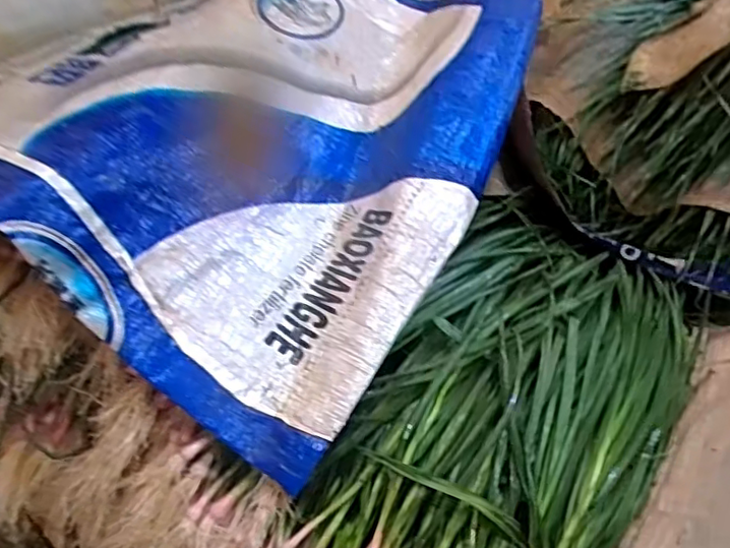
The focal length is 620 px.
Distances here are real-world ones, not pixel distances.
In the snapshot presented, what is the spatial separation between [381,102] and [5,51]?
0.359 metres

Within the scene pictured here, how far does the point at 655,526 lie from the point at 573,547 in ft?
0.247

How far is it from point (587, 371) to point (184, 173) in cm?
37.7

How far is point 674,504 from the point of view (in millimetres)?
483

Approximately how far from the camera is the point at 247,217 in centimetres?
53.4

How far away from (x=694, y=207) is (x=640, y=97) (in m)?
0.148

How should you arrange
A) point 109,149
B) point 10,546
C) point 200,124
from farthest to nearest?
point 10,546 > point 200,124 > point 109,149

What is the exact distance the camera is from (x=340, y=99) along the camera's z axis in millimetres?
624

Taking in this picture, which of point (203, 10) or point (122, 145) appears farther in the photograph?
point (203, 10)

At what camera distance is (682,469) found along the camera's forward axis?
50.3cm

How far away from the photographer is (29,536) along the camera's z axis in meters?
0.661

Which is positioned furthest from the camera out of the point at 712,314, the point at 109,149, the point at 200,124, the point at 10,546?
the point at 10,546

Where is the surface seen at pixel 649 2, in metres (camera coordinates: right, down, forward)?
(0.361, -0.343, 0.819)

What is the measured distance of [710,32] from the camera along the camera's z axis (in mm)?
721

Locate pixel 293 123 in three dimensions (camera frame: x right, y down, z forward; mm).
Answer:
(-67, -137, 577)

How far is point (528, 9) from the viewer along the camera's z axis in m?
0.644

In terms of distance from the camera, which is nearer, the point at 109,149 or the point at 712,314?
the point at 109,149

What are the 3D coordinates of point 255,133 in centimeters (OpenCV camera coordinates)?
(-9.6, -12.1, 54.5)

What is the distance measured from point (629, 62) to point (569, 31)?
9.1 centimetres

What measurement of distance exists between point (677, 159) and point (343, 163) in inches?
14.21

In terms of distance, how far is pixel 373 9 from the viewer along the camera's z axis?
2.298 feet

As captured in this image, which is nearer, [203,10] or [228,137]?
[228,137]

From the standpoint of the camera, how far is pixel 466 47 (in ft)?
2.070
